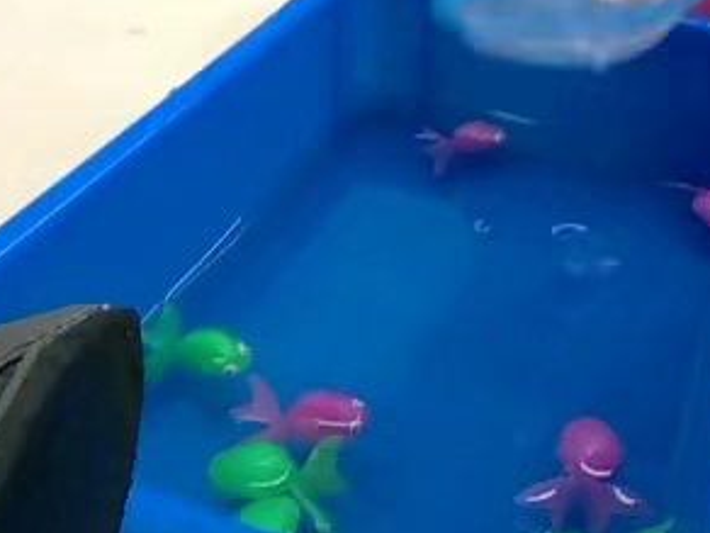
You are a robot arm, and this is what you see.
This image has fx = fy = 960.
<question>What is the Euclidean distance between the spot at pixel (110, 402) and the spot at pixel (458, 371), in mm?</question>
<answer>Straight line: 204 millimetres.</answer>
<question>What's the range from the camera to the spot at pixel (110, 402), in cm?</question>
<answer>It's about 8.7 centimetres away.</answer>
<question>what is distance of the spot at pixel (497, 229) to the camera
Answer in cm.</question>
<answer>35.5 centimetres or so.</answer>
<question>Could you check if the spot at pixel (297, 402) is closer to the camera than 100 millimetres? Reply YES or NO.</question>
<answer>NO.</answer>
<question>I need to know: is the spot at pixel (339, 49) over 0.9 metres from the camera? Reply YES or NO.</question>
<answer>NO.</answer>
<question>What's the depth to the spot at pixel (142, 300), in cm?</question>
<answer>Looks like 29.6 centimetres.</answer>
